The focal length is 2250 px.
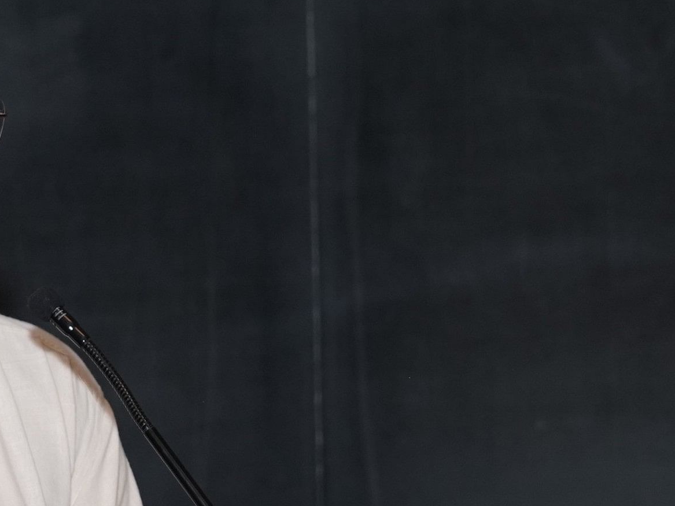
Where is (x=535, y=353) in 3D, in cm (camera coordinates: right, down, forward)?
(39, 20, 440)

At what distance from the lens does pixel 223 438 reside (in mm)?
3980

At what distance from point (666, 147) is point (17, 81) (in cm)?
146

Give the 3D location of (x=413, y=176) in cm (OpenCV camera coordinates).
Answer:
(14, -14, 422)

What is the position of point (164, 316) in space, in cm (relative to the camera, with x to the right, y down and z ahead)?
(-30, 11, 391)

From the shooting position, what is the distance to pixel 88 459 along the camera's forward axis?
2132 mm

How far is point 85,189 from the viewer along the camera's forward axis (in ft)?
12.6

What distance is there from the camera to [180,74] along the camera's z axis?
393cm

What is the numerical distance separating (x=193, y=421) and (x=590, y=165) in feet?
3.40

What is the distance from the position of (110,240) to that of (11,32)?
395 mm

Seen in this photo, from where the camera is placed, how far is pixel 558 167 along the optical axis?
4429 millimetres

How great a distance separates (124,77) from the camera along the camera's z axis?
12.7 feet

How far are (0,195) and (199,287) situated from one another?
1.37ft

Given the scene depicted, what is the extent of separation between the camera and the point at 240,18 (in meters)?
4.00

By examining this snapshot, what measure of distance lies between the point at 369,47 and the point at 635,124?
0.66 m

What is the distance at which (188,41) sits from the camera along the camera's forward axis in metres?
3.94

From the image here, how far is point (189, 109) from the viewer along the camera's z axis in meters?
3.94
